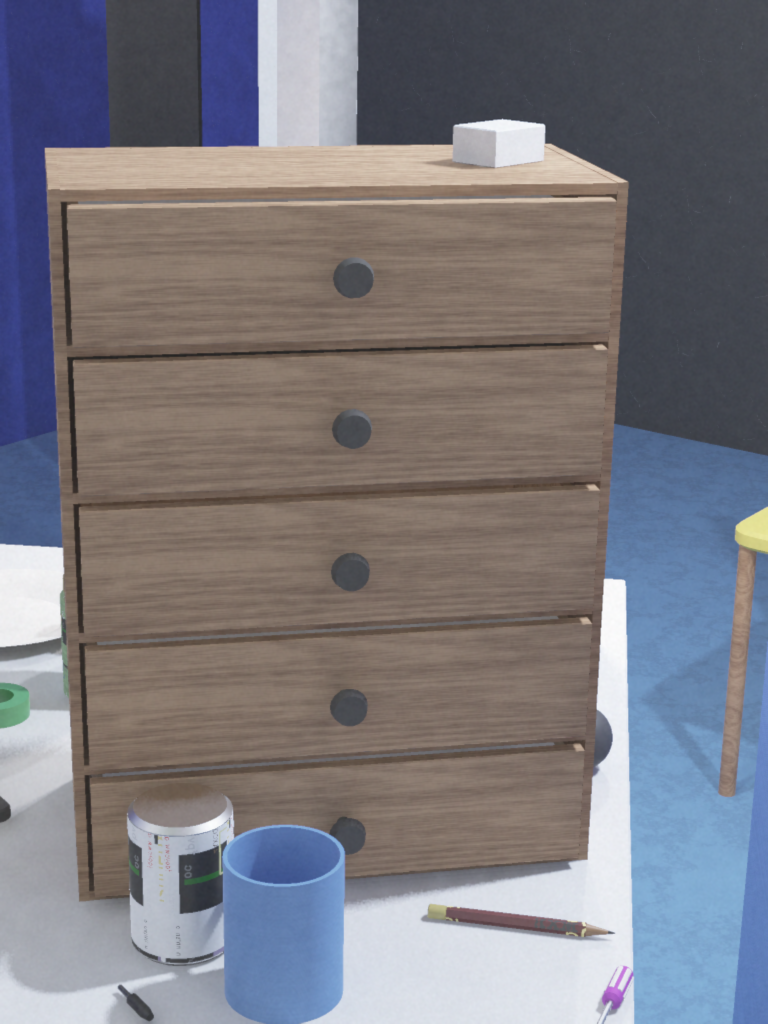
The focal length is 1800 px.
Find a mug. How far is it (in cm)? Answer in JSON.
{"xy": [283, 924], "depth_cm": 118.6}
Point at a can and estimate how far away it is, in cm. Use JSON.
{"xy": [178, 872], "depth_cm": 124.6}
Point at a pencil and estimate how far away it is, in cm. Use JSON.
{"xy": [514, 921], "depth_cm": 132.4}
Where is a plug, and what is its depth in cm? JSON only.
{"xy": [137, 1004], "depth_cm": 121.7}
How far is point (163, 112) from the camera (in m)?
3.897
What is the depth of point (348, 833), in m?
1.333
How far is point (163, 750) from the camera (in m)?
1.314
